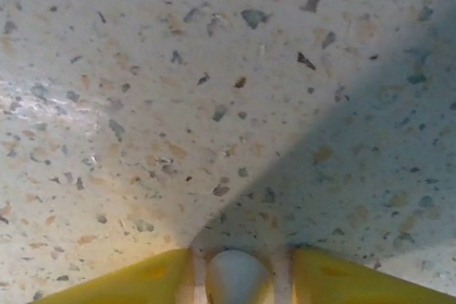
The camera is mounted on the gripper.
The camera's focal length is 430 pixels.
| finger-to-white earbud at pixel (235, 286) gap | 9 mm |
